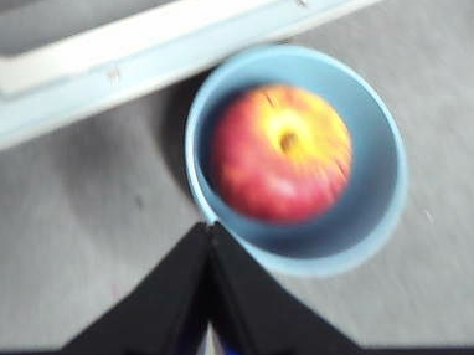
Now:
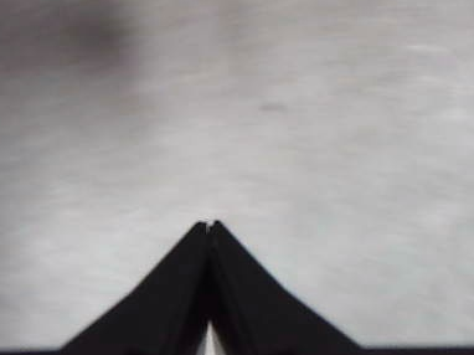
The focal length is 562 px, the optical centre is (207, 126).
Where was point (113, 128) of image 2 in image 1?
[25, 240]
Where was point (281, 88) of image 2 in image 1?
[141, 186]
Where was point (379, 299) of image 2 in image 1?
hidden
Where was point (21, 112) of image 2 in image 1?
out of view
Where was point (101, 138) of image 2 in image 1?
[18, 248]
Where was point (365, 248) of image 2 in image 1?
hidden
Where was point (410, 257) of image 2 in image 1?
hidden
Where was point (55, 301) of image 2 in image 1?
out of view
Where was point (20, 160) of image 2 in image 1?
out of view
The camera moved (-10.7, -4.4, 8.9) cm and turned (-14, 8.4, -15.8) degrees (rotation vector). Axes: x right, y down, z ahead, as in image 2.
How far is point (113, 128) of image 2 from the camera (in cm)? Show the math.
In image 1: (25, 240)
Lens distortion: small
Without the rotation = (25, 240) rotated by (14, -8.4, 15.8) degrees = (-75, 37)
Shift in x = -75 − 113 = -188 px
Pixels from centre = -75 − 207 = -282 px
Depth = (focal length × move right − pixels from centre × move ahead) ÷ shift = (562 × (-10.7) − (-282) × 8.9) ÷ (-188) = (-6013.4 − (-2509.8)) ÷ (-188) = -3503.6 ÷ (-188) = 18.6 cm
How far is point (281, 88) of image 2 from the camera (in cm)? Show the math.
In image 1: (141, 186)
Lens distortion: small
Without the rotation = (141, 186) rotated by (14, -8.4, 15.8) degrees = (60, 16)
Shift in x = 60 − 281 = -221 px
Pixels from centre = 60 − 207 = -147 px
Depth = (focal length × move right − pixels from centre × move ahead) ÷ shift = (562 × (-10.7) − (-147) × 8.9) ÷ (-221) = (-6013.4 − (-1308.3)) ÷ (-221) = -4705.1 ÷ (-221) = 21.3 cm
